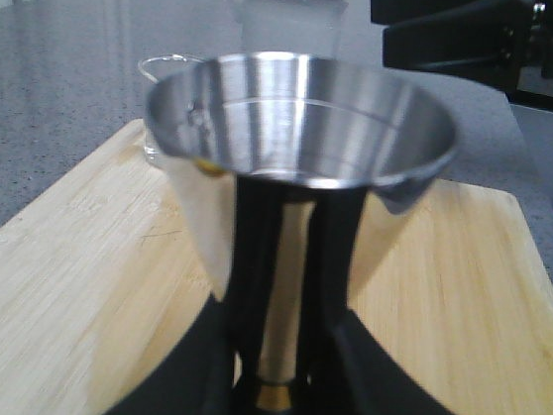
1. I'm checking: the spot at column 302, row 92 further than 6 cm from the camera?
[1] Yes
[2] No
[1] Yes
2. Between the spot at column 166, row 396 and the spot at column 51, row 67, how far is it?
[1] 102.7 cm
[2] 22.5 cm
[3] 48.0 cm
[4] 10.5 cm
[3] 48.0 cm
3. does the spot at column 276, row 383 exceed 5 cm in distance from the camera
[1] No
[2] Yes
[2] Yes
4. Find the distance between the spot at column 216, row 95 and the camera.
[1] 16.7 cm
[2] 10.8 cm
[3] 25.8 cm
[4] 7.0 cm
[2] 10.8 cm
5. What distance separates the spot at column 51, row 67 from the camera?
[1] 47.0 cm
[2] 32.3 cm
[1] 47.0 cm
